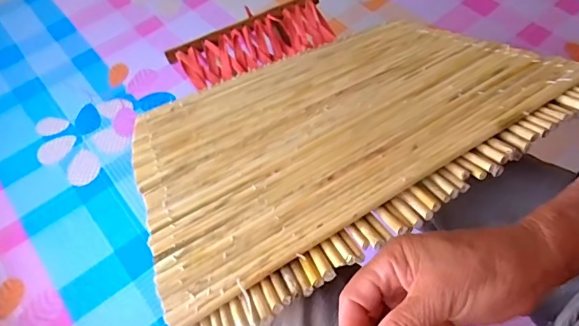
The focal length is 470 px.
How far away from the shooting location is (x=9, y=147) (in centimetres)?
105.6

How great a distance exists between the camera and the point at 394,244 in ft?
0.882

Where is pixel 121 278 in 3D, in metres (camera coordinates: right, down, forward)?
(-0.292, 0.204, 0.868)

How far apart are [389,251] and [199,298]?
18.9 centimetres

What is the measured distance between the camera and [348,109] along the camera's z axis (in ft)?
1.793

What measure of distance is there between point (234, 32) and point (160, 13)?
536 millimetres

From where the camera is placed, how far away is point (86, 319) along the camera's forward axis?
0.836 m

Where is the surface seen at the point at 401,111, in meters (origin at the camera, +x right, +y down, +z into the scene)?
(0.123, -0.056, 0.499)

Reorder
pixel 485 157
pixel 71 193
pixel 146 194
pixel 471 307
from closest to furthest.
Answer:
pixel 471 307, pixel 485 157, pixel 146 194, pixel 71 193

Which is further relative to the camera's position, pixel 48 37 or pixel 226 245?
pixel 48 37

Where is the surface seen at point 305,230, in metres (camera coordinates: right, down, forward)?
(0.015, 0.058, 0.406)

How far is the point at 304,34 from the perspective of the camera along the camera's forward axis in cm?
79.2

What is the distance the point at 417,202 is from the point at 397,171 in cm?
3.7

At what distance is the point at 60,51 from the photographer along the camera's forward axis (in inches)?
47.17

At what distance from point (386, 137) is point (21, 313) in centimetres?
72.7

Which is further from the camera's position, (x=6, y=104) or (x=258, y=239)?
(x=6, y=104)

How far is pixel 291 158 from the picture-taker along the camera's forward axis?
0.504 meters

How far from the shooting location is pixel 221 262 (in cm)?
41.7

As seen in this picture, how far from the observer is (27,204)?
38.58 inches

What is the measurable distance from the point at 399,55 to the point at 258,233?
331mm

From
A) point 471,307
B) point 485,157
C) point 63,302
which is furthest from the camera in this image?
point 63,302

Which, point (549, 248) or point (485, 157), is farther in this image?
point (485, 157)

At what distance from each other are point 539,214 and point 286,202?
0.237 metres
